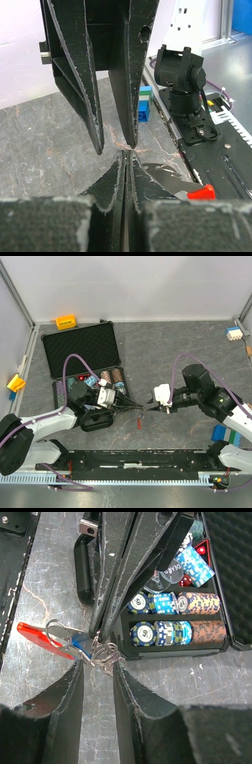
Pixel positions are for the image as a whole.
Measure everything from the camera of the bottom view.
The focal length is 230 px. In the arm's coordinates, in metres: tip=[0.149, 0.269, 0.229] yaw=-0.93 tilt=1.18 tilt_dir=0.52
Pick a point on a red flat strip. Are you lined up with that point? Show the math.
Red flat strip: at (42, 640)
Where the gripper would land if lowered straight down: (59, 686)
Offset right in the picture: about -0.034 m
Offset up in the picture: about 0.026 m
Picture right, in the arm's axes = (cos(yaw), sin(yaw)) = (cos(-0.93), sin(-0.93)) = (0.598, -0.802)
Picture up, in the arm's axes = (-sin(yaw), cos(yaw)) = (0.802, 0.598)
Move = offset right * picture right + offset up * picture up = -0.034 * (0.598, -0.802) + 0.026 * (0.802, 0.598) = (0.001, 0.043) m
Goal = tip + move = (0.149, 0.269) + (0.001, 0.043) = (0.150, 0.312) m
Distance to move = sqrt(0.001^2 + 0.043^2) = 0.043 m
Lined up (within 0.02 m)? 0.043 >= 0.02, so no
